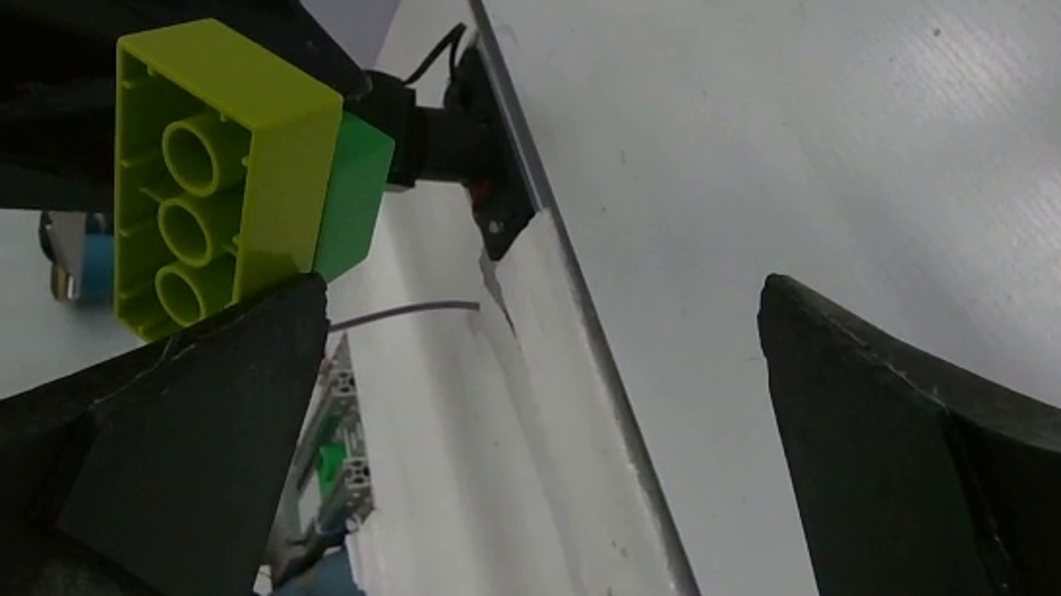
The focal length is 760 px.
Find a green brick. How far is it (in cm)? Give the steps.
Pixel: (227, 134)
Edge pixels: (114, 179), (327, 183)
Size in the image = sqrt((327 - 114)^2 + (183 - 179)^2) = 213 px
Real size ≈ 3.7 cm
Depth = focal length * real size / size in the image = 760 * 3.7 / 213 = 13.2 cm
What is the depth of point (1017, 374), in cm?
27.5
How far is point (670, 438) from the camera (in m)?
0.440
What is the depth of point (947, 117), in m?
0.304
